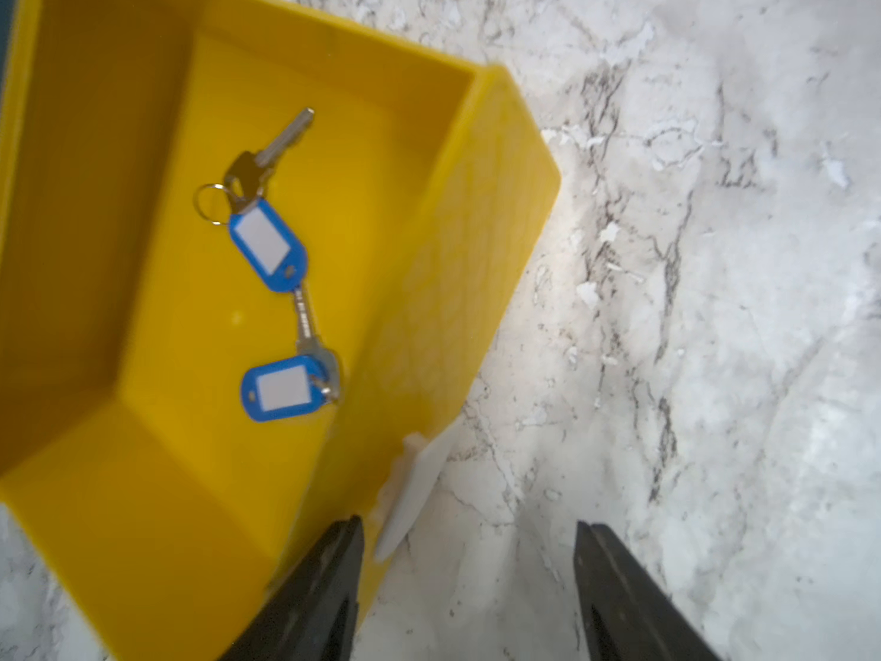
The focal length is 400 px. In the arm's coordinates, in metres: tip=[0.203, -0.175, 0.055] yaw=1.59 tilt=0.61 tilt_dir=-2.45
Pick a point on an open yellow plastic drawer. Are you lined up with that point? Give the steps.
Open yellow plastic drawer: pixel (74, 134)
Going straight down, the gripper lands at: (518, 468)
Gap right in the image ≈ -0.169 m
Gap up in the image ≈ 0.118 m
Image right, in the arm's axes = (cos(yaw), sin(yaw)) = (cos(1.59), sin(1.59)) = (-0.019, 1.000)
Image up, in the arm's axes = (-sin(yaw), cos(yaw)) = (-1.000, -0.019)
Move = gap right × image right + gap up × image up = -0.169 × (-0.019, 1.000) + 0.118 × (-1.000, -0.019) = (-0.115, -0.171) m
New position = tip + move = (0.203, -0.175) + (-0.115, -0.171) = (0.088, -0.346) m
Distance to move = √((-0.115)² + (-0.171)²) = 0.206 m
Lined up (within 0.02 m)? 0.206 ≥ 0.02, so no
